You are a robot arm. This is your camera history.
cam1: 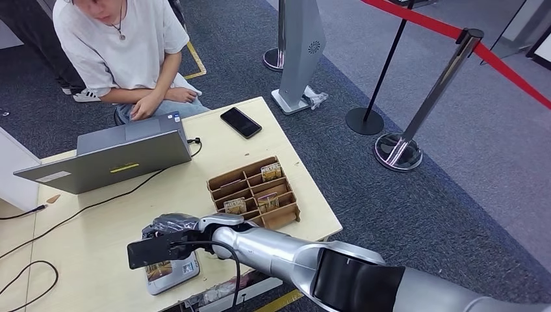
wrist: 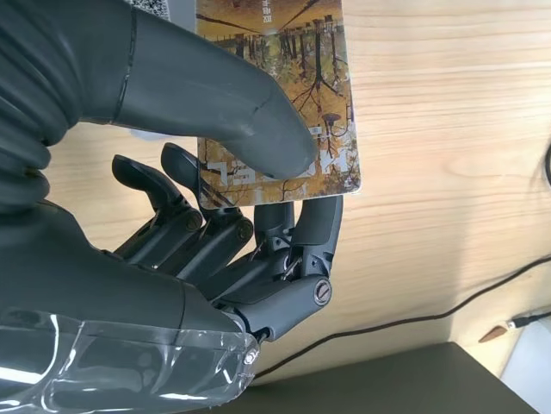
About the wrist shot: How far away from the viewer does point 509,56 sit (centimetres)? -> 26 cm.
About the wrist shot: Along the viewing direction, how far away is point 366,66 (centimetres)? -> 25 cm.
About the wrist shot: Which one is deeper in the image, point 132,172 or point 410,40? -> Point 410,40.
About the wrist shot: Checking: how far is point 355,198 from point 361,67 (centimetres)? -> 10 cm.
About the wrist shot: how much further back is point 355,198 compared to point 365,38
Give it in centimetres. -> 6 cm.
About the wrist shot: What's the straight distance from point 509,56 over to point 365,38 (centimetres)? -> 12 cm.
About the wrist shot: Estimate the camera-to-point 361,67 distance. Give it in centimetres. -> 24 cm.
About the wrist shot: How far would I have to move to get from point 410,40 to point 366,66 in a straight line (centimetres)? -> 3 cm.
